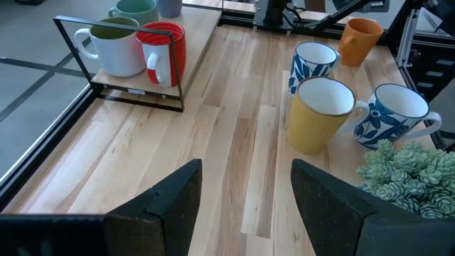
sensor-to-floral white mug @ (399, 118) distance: 36.5 centimetres
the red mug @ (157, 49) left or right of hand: left
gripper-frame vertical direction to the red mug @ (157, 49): up
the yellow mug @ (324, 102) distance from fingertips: 34.2 centimetres
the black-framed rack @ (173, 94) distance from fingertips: 38.4 centimetres
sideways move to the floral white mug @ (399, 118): right 26.2 centimetres
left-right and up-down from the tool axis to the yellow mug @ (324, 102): right 15.7 centimetres; down 3.7 centimetres
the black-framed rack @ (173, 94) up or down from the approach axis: down
